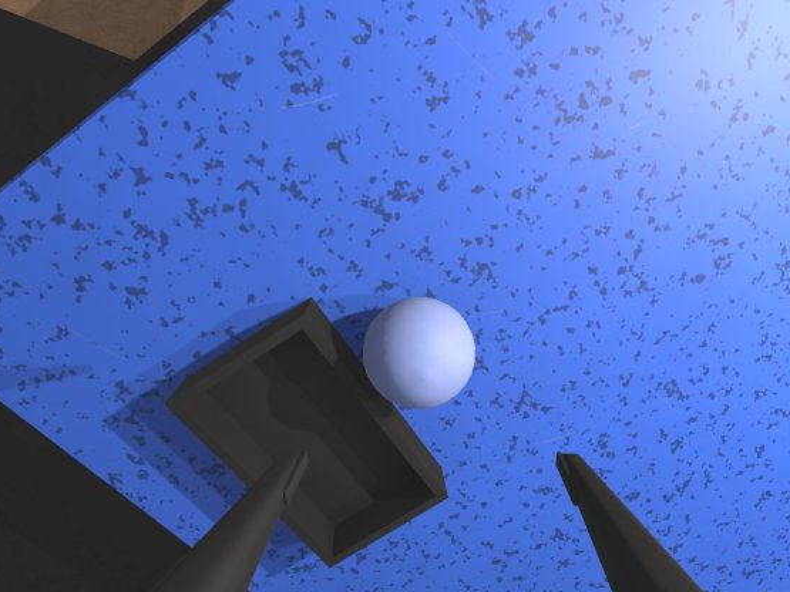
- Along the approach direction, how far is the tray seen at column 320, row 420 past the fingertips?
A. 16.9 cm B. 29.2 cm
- A. 16.9 cm
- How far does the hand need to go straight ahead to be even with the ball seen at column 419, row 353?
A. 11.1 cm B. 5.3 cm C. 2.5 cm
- A. 11.1 cm
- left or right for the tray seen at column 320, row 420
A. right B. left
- B. left
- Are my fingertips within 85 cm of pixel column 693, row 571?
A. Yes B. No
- A. Yes
